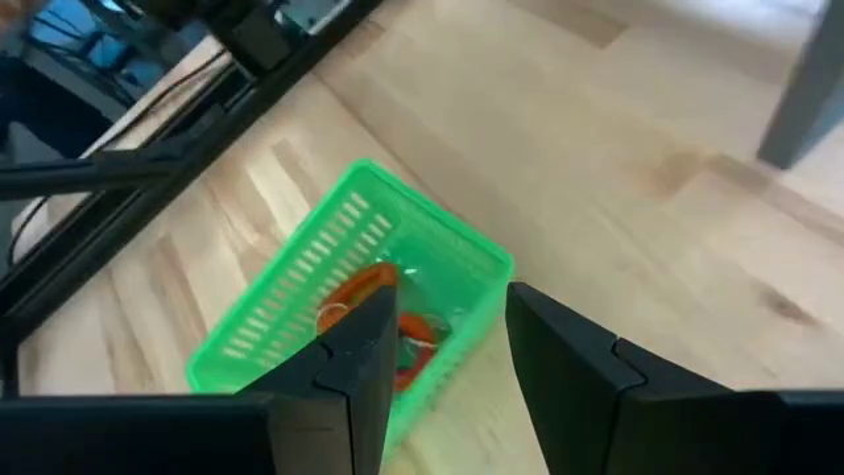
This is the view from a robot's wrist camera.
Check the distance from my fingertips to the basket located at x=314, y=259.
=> 156 mm
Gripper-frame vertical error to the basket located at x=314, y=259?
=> 45 mm down
